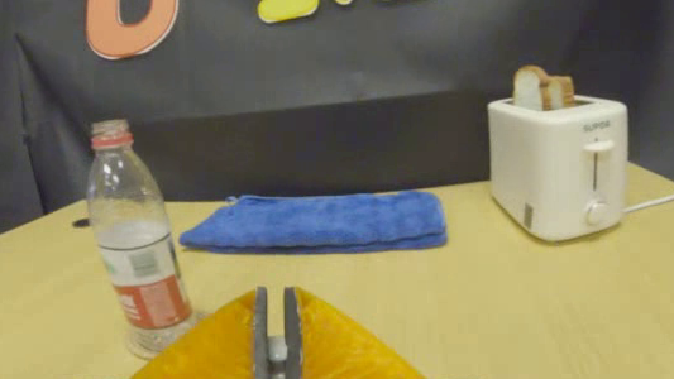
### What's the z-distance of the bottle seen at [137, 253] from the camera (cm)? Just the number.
27.6

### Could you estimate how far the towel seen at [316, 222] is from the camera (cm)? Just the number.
56.8

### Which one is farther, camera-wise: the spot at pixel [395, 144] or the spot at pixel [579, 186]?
spot at pixel [395, 144]

